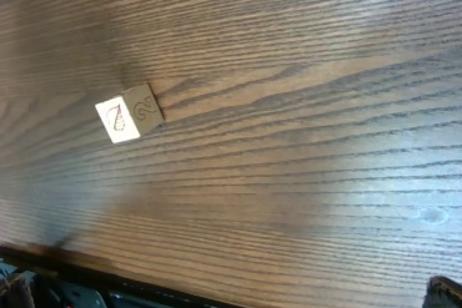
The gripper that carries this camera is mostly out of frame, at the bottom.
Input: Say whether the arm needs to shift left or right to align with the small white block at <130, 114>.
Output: left
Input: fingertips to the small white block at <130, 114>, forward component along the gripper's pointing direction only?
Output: around 18.3 centimeters
